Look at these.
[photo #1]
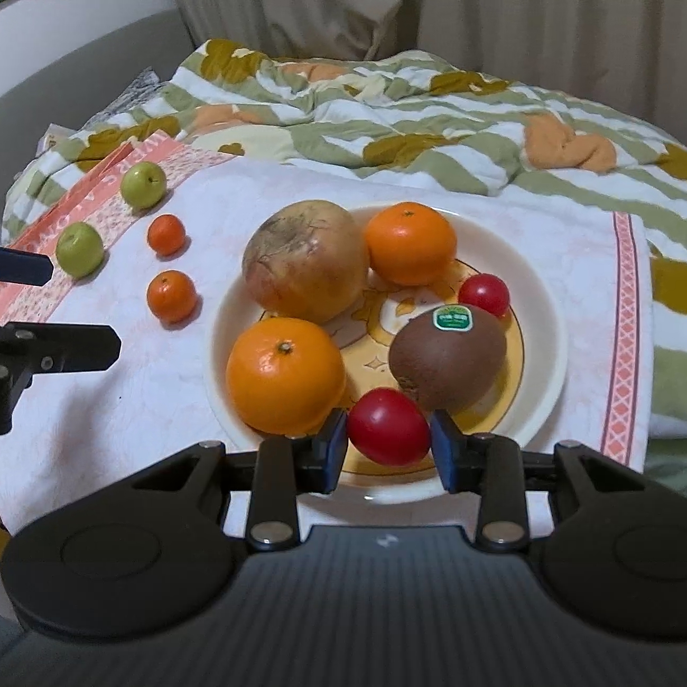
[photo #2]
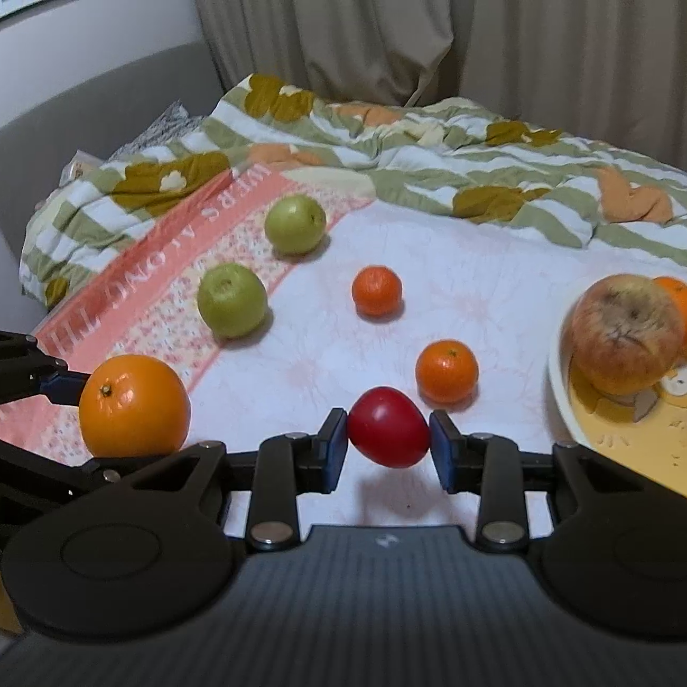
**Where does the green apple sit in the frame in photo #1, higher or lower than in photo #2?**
higher

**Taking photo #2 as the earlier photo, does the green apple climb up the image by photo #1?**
yes

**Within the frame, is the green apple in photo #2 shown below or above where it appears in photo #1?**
below

